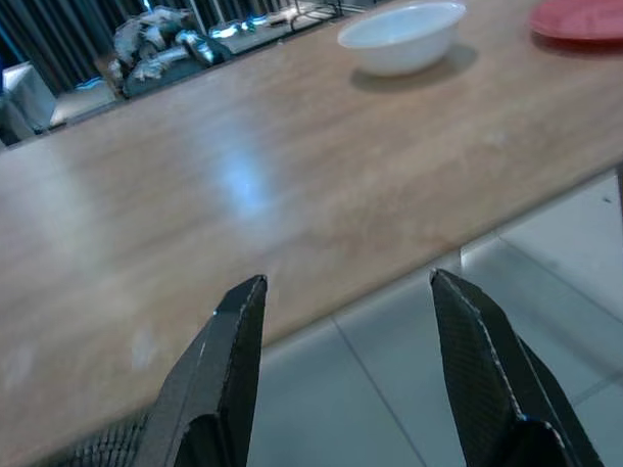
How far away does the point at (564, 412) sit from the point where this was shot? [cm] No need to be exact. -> 7 cm
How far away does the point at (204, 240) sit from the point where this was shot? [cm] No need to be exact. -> 32 cm
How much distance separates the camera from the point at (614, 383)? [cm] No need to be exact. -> 77 cm
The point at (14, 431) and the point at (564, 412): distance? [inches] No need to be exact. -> 11 in
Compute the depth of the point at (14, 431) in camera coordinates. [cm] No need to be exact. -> 23 cm
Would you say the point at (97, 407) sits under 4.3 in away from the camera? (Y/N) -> N
